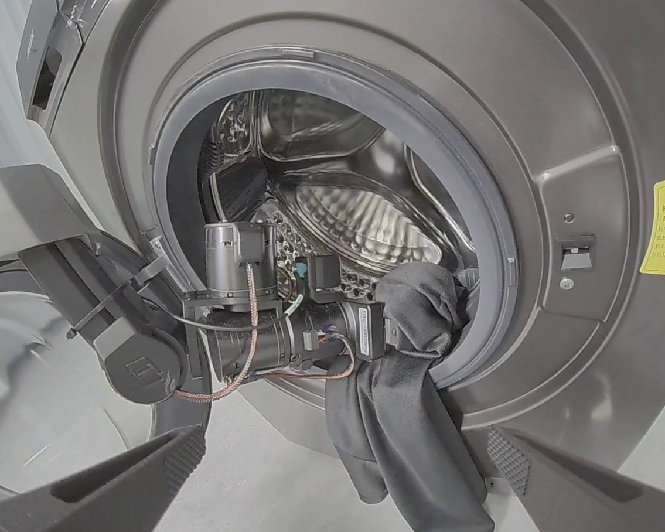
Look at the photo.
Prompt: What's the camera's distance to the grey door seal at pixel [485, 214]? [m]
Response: It's about 0.148 meters away.

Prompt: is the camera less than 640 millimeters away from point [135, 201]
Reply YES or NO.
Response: YES

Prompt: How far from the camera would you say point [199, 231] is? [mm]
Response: 325 millimeters from the camera.

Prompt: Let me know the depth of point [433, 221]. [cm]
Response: About 47.7 centimeters from the camera.

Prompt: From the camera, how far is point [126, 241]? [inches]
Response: Approximately 13.3 inches.

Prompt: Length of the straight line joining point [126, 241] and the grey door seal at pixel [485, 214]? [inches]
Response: Straight line: 15.2 inches.

